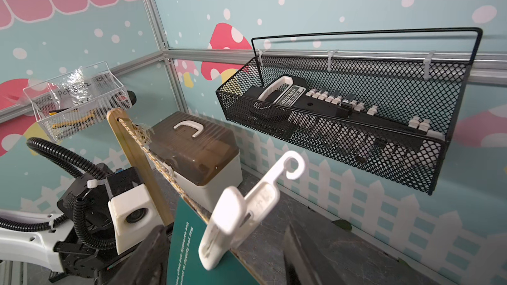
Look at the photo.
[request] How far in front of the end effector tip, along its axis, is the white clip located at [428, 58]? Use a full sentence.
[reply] To be level with the white clip located at [428, 58], the gripper must still advance 0.243 m.
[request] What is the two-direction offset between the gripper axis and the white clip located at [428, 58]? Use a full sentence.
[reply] In its own frame, the gripper should go toward the white clip located at [428, 58] by 0.285 m to the right and 0.031 m up.
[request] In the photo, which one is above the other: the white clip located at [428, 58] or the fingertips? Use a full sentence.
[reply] In the photo, the white clip located at [428, 58] is above the fingertips.
